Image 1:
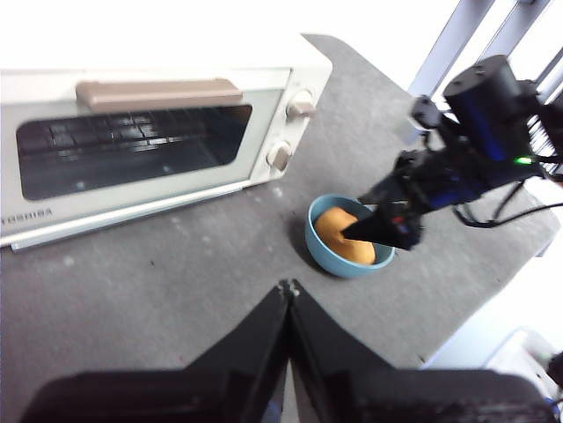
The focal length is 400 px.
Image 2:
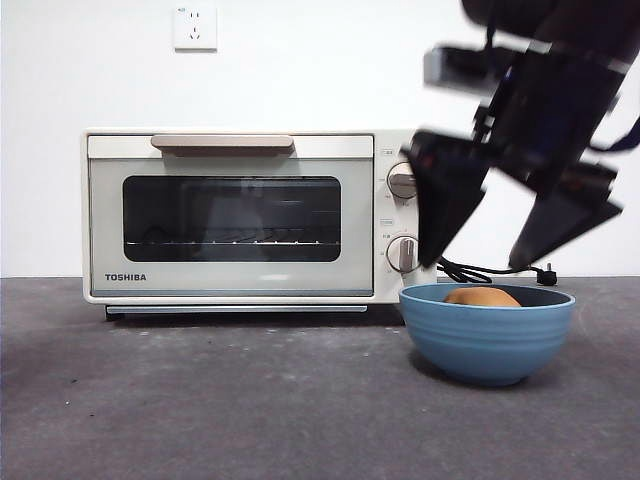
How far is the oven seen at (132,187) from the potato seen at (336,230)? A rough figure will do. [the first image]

About 24 cm.

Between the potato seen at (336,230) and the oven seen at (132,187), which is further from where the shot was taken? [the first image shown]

The potato.

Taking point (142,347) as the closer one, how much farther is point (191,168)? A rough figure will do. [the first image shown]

About 8 cm.

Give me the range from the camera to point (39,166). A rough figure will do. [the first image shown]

About 33 cm.

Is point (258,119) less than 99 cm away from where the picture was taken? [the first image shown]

Yes.

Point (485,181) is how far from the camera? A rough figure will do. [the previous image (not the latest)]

About 39 cm.

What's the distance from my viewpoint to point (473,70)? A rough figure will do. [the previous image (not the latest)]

About 36 cm.

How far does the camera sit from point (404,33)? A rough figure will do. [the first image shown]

About 144 cm.

